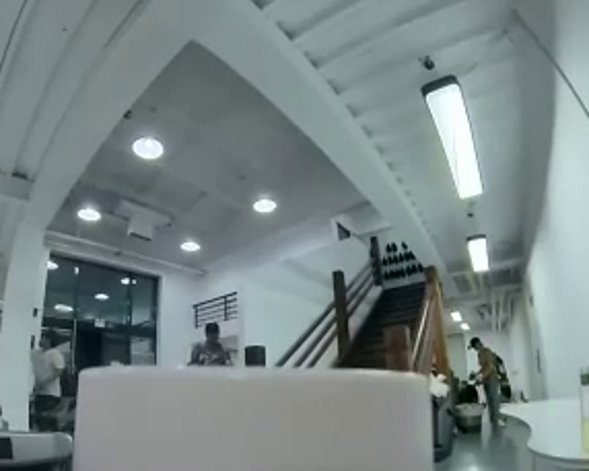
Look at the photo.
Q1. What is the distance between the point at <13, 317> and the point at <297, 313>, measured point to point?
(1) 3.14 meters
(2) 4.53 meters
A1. (1)

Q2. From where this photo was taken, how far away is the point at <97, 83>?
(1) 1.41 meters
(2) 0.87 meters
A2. (1)

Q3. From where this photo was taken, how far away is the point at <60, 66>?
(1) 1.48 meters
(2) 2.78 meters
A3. (1)

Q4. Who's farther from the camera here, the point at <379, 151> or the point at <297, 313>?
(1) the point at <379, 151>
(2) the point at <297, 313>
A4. (2)

